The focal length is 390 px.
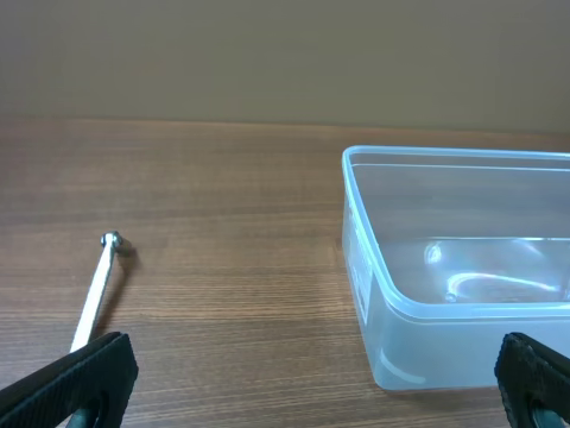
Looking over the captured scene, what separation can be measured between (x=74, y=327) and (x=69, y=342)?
0.52 inches

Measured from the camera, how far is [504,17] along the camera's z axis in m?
0.519

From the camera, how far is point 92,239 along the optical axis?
1.229ft

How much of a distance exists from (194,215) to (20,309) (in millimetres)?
162

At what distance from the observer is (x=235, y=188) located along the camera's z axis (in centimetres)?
45.2

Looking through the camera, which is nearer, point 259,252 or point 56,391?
point 56,391

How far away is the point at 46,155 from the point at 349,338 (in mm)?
435

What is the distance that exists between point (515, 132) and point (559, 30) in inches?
6.36

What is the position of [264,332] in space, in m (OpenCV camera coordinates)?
(-0.015, 0.089, 0.292)

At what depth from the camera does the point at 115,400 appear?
9.1 cm

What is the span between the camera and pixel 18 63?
0.554 m

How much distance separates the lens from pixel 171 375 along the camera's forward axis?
264 mm

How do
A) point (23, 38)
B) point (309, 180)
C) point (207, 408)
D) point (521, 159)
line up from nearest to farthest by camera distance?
point (207, 408) → point (521, 159) → point (309, 180) → point (23, 38)

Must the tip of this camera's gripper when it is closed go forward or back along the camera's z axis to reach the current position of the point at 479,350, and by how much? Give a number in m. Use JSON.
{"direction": "forward", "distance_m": 0.120}

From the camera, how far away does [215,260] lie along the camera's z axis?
354mm

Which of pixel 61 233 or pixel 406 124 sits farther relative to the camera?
pixel 406 124

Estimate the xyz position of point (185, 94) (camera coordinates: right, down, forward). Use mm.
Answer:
(-144, -175, 581)

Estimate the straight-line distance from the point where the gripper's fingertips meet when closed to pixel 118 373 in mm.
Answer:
46

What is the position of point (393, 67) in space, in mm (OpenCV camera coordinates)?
(162, -218, 561)

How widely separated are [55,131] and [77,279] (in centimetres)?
31.4

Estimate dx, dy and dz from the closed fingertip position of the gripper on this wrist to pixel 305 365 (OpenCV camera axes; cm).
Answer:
(0.7, 7.2, 17.5)

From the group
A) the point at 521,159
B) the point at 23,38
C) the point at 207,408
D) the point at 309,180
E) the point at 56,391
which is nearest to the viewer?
the point at 56,391

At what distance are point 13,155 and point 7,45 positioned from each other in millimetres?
162

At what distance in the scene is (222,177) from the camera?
0.471 m

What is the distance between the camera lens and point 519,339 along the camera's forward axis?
0.269 ft

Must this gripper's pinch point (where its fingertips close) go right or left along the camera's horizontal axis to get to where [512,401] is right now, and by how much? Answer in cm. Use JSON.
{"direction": "right", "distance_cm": 4.5}
